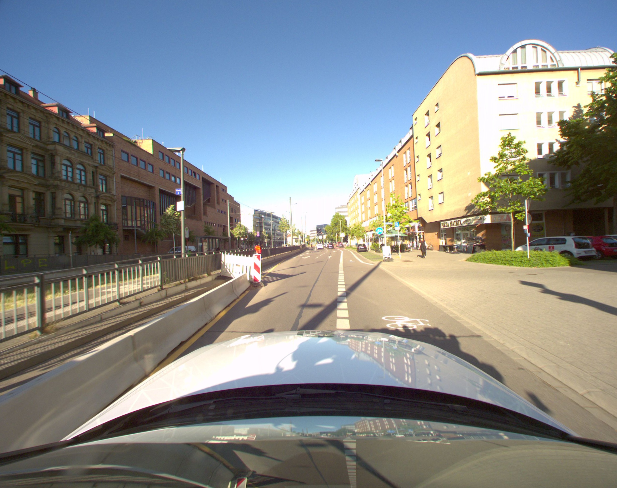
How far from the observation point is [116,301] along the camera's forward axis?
16.8 ft

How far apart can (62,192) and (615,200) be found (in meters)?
50.1

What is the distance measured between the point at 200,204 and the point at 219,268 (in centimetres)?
5472

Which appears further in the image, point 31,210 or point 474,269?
point 31,210

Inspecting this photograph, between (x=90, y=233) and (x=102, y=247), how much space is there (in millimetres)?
2698

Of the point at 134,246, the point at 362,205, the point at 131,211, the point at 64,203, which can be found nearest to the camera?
the point at 64,203

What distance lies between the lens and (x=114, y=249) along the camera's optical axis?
3257 centimetres

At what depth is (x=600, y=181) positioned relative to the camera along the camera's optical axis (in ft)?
54.5

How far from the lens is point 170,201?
48331mm

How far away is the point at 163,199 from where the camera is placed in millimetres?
46067

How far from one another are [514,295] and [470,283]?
1.75 meters

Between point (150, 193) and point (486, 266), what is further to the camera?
point (150, 193)

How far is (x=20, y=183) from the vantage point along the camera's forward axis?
877 inches

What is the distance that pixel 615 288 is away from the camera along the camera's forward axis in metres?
6.37

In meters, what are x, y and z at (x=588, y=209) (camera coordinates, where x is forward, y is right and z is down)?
(22.22, 26.52, -3.17)

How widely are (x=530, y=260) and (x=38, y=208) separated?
41.9m

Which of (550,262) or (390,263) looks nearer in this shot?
(550,262)

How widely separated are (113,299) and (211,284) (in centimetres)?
347

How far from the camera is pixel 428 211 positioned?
30574mm

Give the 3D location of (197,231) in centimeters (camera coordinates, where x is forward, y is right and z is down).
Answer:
(5617, -2808, -262)

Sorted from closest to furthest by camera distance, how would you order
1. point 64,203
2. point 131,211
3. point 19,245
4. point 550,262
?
point 550,262 < point 19,245 < point 64,203 < point 131,211

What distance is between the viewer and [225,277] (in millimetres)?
9953

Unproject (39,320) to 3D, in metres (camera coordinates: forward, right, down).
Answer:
(4.30, -5.08, 1.43)
